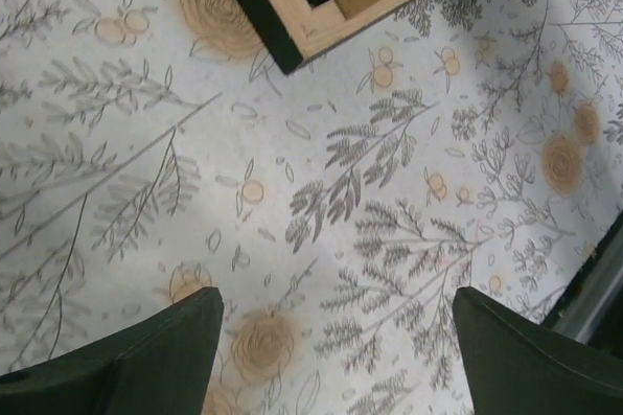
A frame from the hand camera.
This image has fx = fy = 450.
Distance from the fingertips to the wooden block at <351, 3>: 121 mm.
